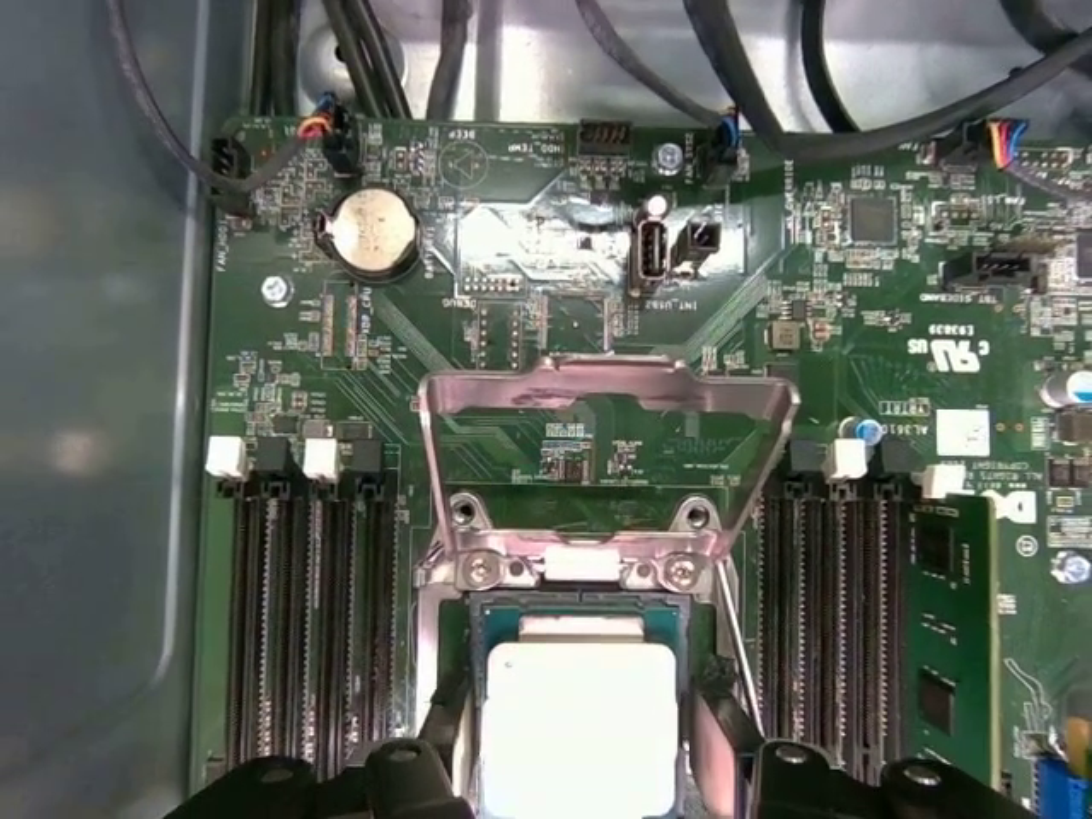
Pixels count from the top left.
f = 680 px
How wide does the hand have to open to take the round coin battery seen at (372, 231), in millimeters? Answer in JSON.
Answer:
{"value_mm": 22}
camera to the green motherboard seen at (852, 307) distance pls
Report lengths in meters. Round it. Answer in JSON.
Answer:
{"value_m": 0.17}
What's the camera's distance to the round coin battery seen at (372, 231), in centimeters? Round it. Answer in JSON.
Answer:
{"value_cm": 16}
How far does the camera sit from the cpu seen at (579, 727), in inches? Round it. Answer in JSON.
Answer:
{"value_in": 6}
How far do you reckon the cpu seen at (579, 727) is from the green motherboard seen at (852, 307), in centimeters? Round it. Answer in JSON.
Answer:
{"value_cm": 12}
